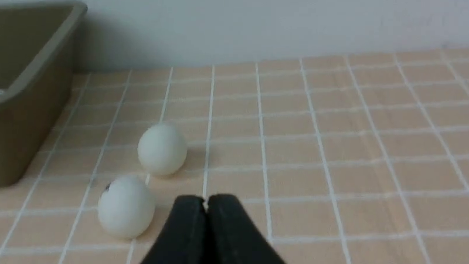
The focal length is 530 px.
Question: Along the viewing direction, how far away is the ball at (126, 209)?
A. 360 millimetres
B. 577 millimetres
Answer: A.

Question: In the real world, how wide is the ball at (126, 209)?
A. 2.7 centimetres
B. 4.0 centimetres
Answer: B.

